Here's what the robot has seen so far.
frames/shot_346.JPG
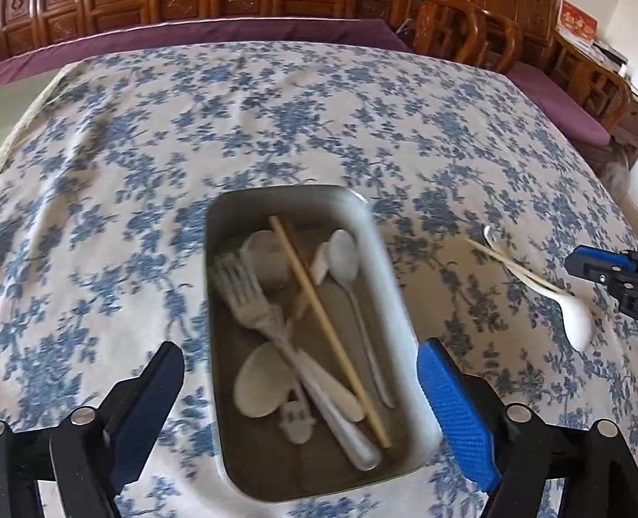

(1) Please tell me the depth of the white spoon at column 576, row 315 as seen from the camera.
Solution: 26.7 cm.
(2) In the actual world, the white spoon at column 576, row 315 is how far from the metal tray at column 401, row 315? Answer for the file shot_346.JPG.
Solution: 20.8 cm.
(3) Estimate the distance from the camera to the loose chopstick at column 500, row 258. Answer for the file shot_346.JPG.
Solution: 31.4 cm.
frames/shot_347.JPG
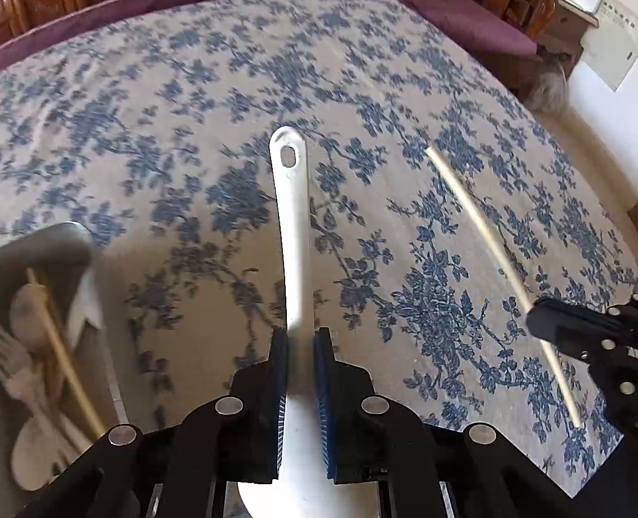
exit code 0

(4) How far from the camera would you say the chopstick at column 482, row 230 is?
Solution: 28.3 cm.
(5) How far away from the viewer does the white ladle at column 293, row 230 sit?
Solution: 13.5 cm.
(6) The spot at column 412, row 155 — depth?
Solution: 31.4 cm.
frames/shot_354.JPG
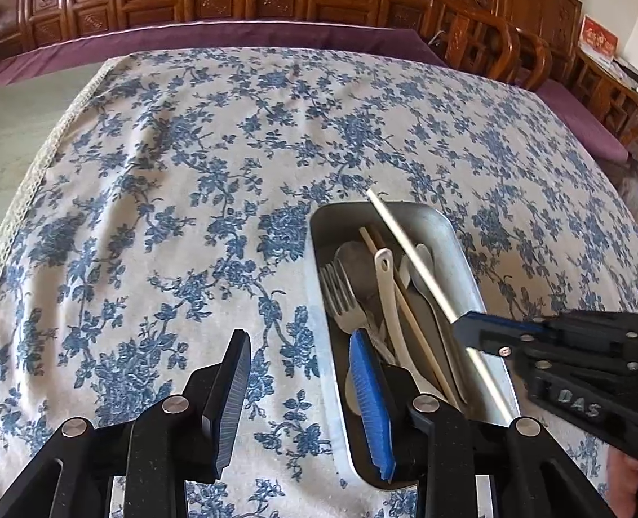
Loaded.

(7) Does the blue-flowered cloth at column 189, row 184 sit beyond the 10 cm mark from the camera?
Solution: Yes.
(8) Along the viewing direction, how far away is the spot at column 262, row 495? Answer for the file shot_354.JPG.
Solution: 18.8 cm.
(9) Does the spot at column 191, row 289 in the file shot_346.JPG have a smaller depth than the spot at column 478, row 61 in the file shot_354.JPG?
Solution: Yes.
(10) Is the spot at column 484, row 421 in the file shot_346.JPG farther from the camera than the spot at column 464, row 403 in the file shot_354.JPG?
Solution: No.
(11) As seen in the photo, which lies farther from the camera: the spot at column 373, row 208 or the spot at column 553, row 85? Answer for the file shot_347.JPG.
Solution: The spot at column 553, row 85.
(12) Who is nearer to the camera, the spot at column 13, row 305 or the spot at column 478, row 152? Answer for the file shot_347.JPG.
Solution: The spot at column 13, row 305.
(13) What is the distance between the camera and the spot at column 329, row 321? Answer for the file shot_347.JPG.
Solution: 22.8 cm.
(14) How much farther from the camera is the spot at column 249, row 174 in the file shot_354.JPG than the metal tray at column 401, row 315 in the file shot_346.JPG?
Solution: 14.1 cm.
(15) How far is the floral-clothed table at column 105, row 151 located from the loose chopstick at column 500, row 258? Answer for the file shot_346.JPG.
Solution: 44.6 cm.
